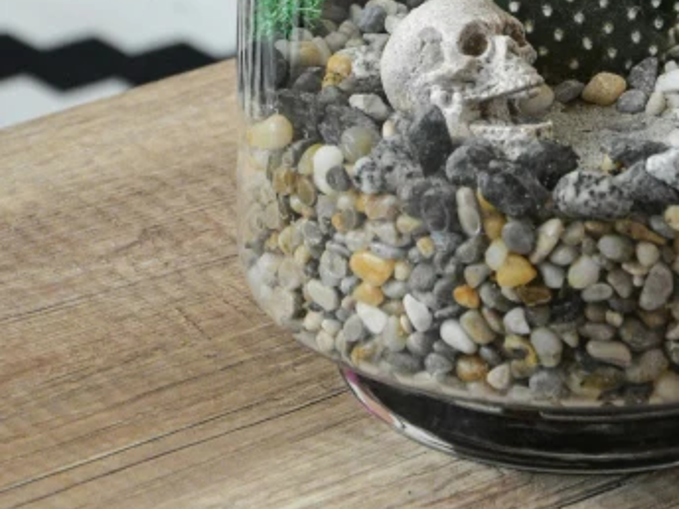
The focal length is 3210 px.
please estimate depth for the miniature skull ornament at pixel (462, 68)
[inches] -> 30.4 inches.
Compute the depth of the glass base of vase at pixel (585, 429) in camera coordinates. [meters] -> 0.801 meters.
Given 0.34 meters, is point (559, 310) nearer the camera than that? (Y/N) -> N.
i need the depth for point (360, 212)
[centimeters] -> 77.6 centimeters.
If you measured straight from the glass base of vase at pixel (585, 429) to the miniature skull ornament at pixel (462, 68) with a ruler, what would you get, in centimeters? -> 10.1 centimeters.
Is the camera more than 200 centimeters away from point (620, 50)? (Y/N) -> N.
